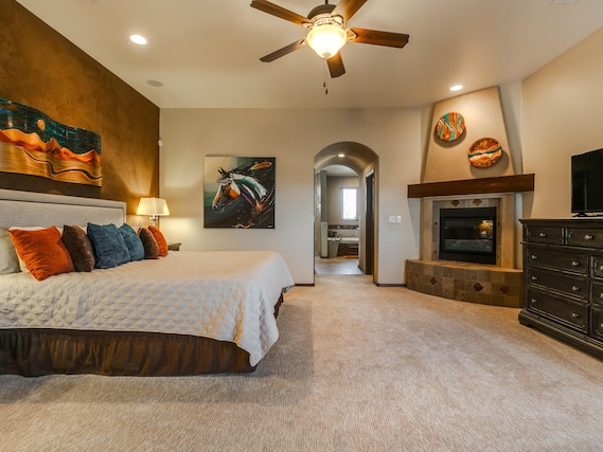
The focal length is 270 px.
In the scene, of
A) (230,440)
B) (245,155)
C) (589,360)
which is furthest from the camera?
(245,155)

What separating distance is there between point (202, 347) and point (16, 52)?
3.01 m

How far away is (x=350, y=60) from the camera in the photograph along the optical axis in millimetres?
3067

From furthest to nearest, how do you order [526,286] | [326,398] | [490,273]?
1. [490,273]
2. [526,286]
3. [326,398]

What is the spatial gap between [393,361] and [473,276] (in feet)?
7.30

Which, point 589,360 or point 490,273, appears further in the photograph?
point 490,273

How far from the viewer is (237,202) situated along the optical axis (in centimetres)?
450

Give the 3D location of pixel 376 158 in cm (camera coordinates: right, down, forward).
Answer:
(131, -117, 456)

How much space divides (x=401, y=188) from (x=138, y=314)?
400cm

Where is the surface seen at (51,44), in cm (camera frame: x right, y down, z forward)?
(-245, -178, 269)

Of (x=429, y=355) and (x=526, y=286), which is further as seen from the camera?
(x=526, y=286)

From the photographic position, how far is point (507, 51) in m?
2.88

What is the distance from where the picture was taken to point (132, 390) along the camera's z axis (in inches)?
69.8

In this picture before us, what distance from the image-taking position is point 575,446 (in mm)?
1263

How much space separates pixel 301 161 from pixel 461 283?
3040 mm

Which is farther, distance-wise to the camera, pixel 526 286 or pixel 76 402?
pixel 526 286

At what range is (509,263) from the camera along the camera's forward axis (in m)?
3.57

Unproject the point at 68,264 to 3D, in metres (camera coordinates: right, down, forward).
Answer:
(-1.79, 0.29, 2.10)

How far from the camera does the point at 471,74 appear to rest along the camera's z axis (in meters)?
3.36

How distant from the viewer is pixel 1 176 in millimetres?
2282

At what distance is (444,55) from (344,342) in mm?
3262

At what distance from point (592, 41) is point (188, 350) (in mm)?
4670

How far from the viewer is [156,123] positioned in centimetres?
447
